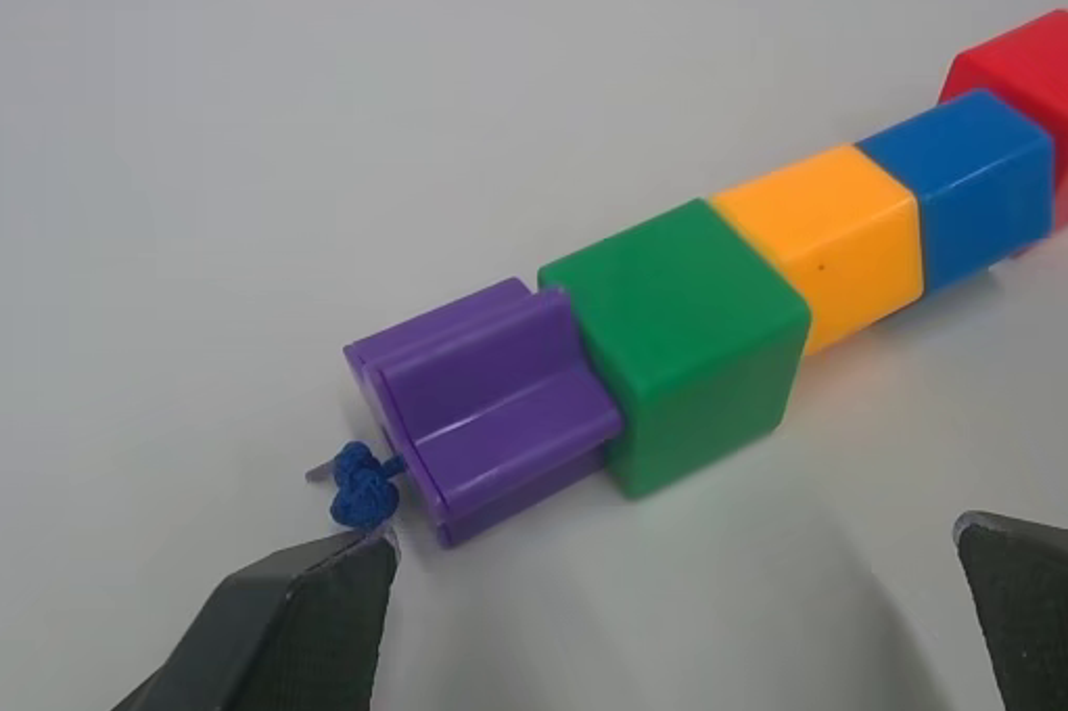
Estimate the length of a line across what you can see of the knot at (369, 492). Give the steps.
True span ~ 1.4 cm
Endpoints: (339, 454), (389, 518)
Span in the image = sqrt((389 - 339)**2 + (518 - 454)**2) = 81 px
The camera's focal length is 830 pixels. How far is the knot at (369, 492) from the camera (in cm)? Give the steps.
Depth = focal length * true span / span in the image = 830 * 1.4 / 81 = 14.3 cm
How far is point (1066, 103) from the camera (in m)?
0.156
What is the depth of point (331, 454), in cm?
14.4
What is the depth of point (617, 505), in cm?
14.2
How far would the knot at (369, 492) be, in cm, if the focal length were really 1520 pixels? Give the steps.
Depth = focal length * true span / span in the image = 1520 * 1.4 / 81 = 26.3 cm
